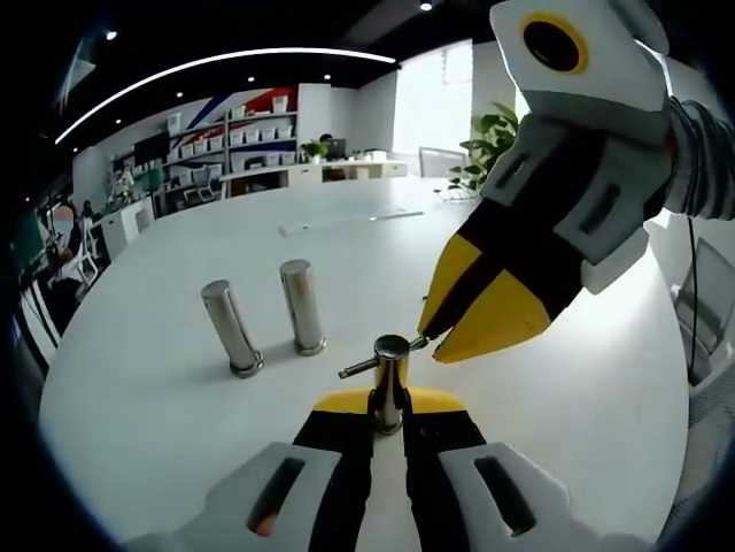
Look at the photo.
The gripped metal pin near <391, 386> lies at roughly 3.8 inches from the camera.
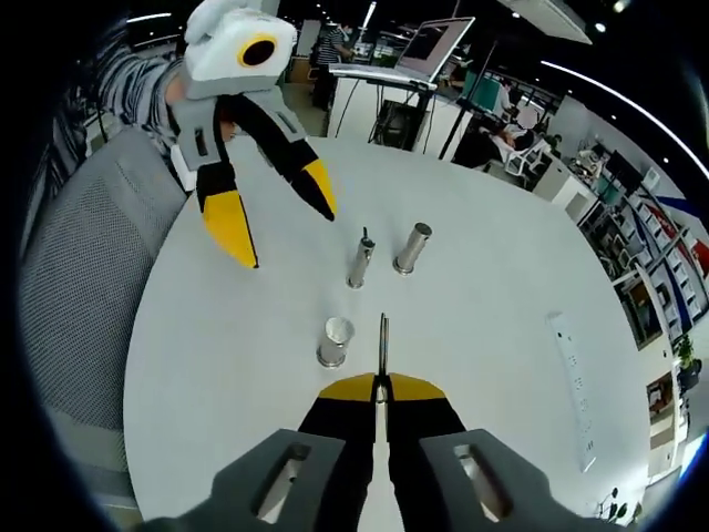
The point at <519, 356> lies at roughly 9.7 inches from the camera.
